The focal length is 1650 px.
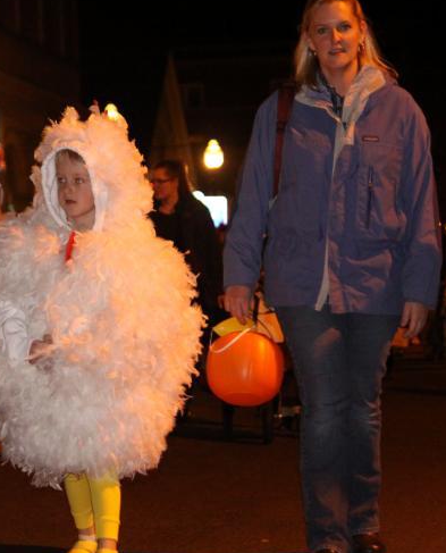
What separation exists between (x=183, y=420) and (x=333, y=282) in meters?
6.46

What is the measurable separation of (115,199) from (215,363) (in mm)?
1339

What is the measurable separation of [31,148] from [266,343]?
3173 centimetres

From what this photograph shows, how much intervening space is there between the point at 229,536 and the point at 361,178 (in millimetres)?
1853

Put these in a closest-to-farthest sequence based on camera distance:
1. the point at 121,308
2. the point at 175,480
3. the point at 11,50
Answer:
the point at 121,308, the point at 175,480, the point at 11,50

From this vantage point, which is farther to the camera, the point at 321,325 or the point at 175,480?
the point at 175,480

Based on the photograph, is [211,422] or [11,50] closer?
[211,422]

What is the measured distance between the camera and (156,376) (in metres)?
6.24

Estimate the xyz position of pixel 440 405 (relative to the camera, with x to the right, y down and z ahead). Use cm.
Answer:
(185, 110, 1403)

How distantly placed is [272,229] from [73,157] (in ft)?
2.77

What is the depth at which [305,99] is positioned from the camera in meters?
6.49

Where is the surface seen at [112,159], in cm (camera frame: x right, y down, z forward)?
(-41, -44, 621)

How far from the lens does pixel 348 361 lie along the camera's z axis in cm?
645

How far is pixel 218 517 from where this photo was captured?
25.7 ft

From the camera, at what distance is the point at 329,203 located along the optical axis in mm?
6328

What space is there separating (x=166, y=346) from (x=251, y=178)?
78cm

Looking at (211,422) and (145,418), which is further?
(211,422)

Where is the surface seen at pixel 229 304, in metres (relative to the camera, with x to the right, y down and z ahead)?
(0.03, 0.11, 6.45)

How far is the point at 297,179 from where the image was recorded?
6.39 m

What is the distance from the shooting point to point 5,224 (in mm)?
6388

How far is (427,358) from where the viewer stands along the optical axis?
74.7 ft

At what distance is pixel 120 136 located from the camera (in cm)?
625

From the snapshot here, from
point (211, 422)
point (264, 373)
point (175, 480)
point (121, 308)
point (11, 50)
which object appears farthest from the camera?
point (11, 50)
